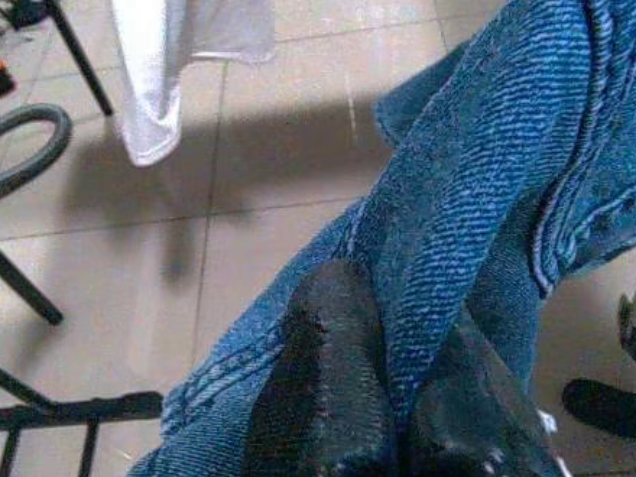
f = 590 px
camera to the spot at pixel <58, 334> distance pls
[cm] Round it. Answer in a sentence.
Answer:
From the viewpoint of this photo, the spot at pixel <58, 334> is 110 cm away.
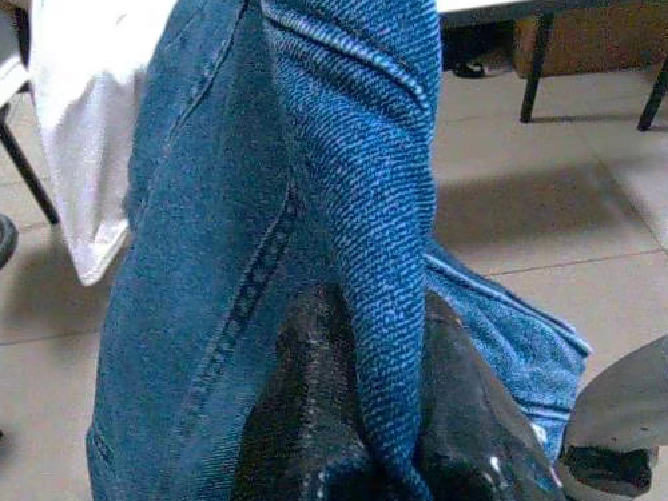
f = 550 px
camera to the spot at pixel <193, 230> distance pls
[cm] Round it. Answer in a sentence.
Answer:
From the viewpoint of this photo, the spot at pixel <193, 230> is 14 cm away.
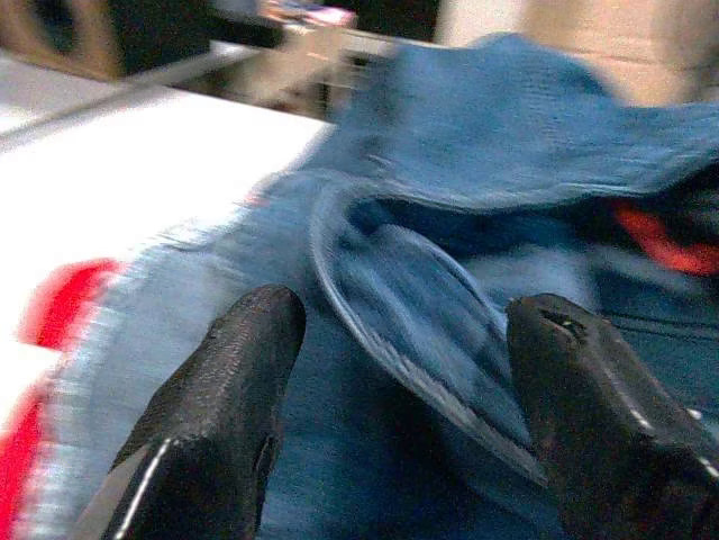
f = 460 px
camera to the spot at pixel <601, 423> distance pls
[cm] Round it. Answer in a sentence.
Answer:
From the viewpoint of this photo, the spot at pixel <601, 423> is 6 cm away.
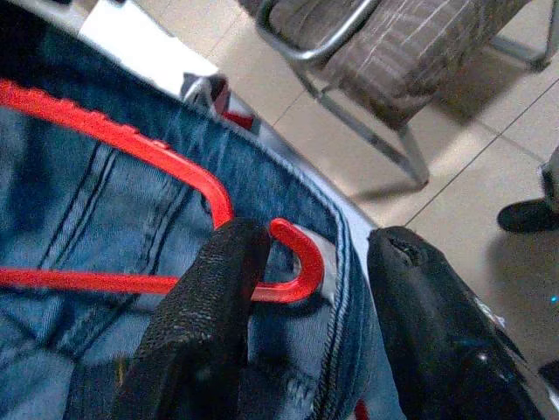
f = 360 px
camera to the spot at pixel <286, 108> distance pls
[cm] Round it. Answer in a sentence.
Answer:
From the viewpoint of this photo, the spot at pixel <286, 108> is 111 cm away.
